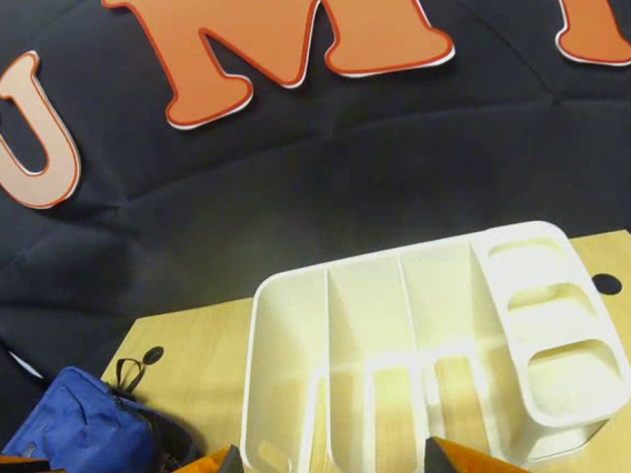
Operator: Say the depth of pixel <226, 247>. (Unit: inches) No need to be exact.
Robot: 24
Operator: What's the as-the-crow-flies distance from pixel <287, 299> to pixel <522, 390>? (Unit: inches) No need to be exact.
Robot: 11
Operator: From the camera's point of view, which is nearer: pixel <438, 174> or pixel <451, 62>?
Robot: pixel <451, 62>
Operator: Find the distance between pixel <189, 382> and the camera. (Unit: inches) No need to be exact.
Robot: 22
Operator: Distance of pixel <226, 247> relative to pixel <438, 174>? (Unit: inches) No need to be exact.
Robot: 14
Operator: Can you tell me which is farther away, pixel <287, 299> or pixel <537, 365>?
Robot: pixel <287, 299>
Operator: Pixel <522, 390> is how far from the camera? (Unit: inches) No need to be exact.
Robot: 9
